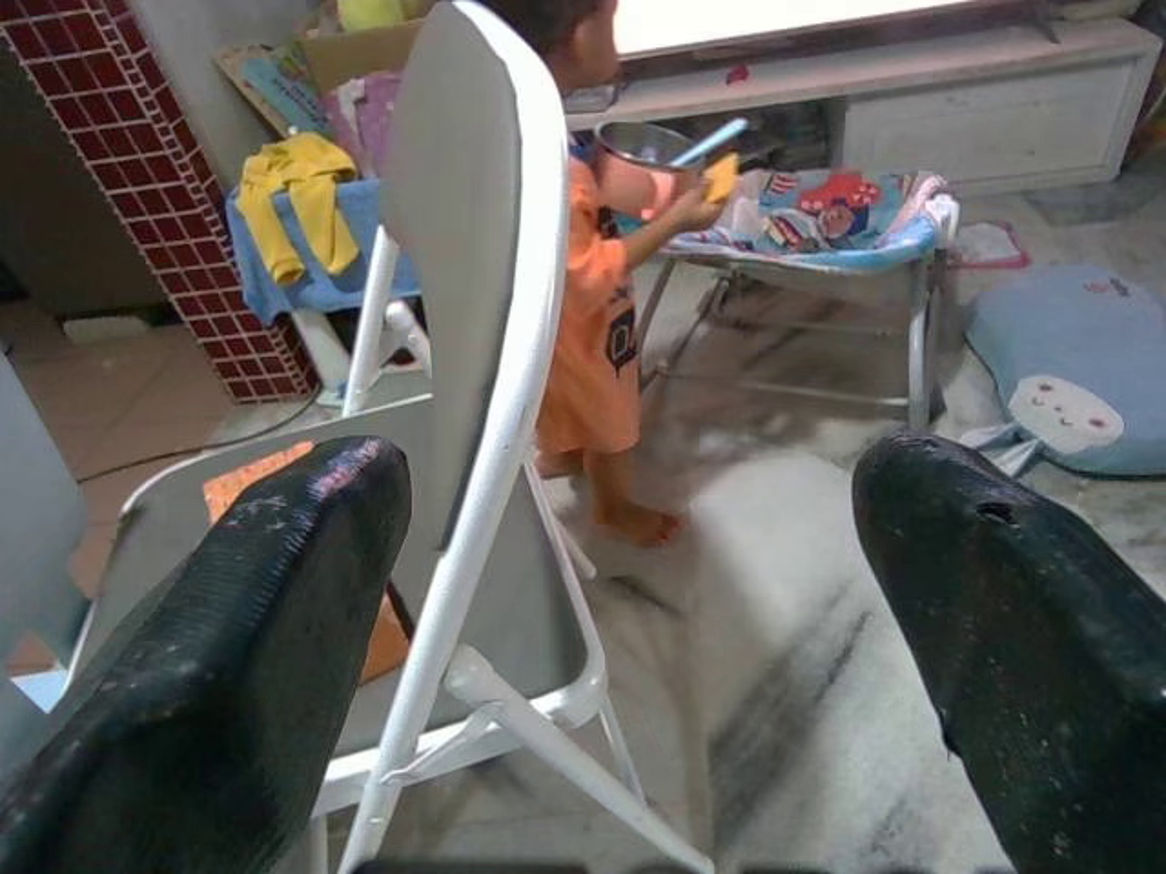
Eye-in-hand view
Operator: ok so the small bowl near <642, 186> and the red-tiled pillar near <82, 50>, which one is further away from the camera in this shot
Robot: The red-tiled pillar is the more distant one.
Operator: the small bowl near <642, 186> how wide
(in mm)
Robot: Just about 114 mm.
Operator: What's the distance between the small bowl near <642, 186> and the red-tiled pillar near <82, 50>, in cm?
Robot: About 86.1 cm.
